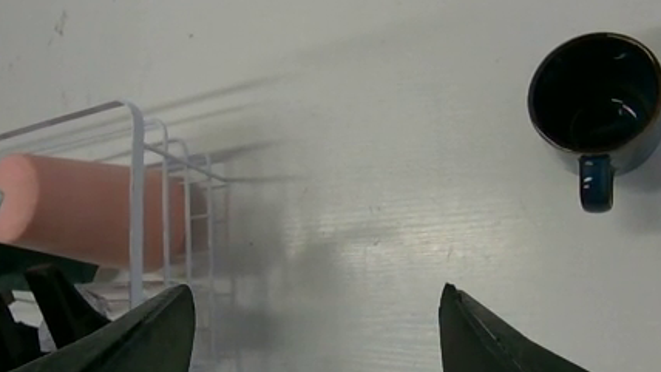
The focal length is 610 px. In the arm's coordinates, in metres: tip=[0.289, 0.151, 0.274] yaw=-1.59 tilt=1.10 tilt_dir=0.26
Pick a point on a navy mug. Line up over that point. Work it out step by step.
Navy mug: pixel (596, 96)
Going straight down, the gripper lands at: (536, 314)
Gap right in the picture ≈ 0.046 m
Gap up in the picture ≈ 0.127 m
Picture right, in the arm's axes = (cos(yaw), sin(yaw)) = (cos(-1.59), sin(-1.59)) = (-0.019, -1.000)
Picture up, in the arm's axes = (-sin(yaw), cos(yaw)) = (1.000, -0.019)
Move = gap right * picture right + gap up * picture up = 0.046 * (-0.019, -1.000) + 0.127 * (1.000, -0.019) = (0.126, -0.048) m
Target = tip + move = (0.289, 0.151) + (0.126, -0.048) = (0.415, 0.103) m
Length of the move = sqrt(0.126^2 + (-0.048)^2) = 0.135 m
Already lined up (within 0.02 m)? 0.135 >= 0.02, so no
